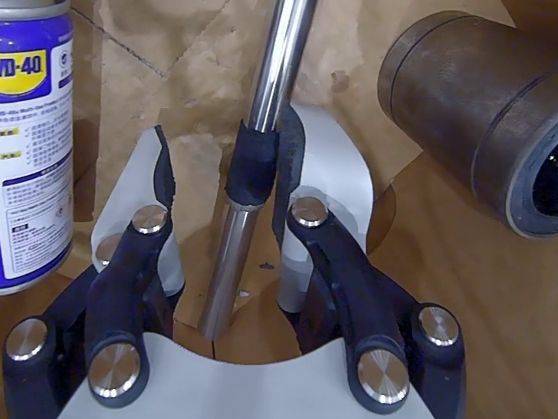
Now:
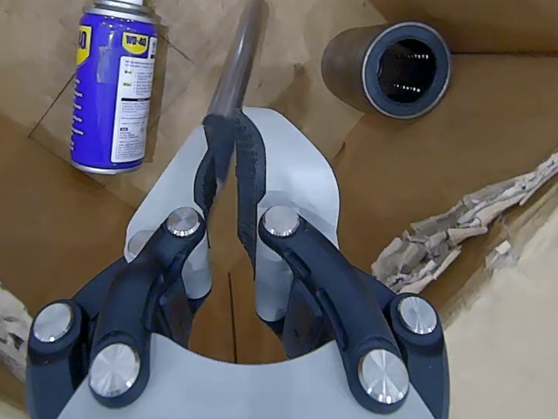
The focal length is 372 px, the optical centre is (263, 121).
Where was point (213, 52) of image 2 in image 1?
[190, 48]
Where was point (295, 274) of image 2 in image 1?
on the gripper
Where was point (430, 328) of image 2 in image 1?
on the gripper
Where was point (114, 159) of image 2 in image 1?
[11, 273]
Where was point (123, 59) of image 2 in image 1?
out of view
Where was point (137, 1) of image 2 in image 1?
out of view
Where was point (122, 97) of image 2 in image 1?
[4, 180]
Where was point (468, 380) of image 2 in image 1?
out of view
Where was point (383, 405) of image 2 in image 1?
on the gripper
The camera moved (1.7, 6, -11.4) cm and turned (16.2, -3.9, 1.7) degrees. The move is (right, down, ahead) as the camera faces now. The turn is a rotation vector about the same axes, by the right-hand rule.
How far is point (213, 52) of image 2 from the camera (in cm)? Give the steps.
Same point in image 1: (190, 48)
Lens distortion: small
Corrected for the turn = (190, 48) rotated by (-16.2, 3.9, -1.7) degrees = (216, 156)
Parallax in y = 156 - 52 = 104 px
Pixels from centre = 156 - 121 = 35 px
Depth = (focal length * move down - pixels from centre * move ahead) / parallax = (372 * 6 - 35 * (-11.4)) / 104 = (2232 - (-399)) / 104 = 2631 / 104 = 25.3 cm
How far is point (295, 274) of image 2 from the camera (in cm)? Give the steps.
Same point in image 1: it moves with the camera, so can't triangulate
Depth ~ 7.7 cm
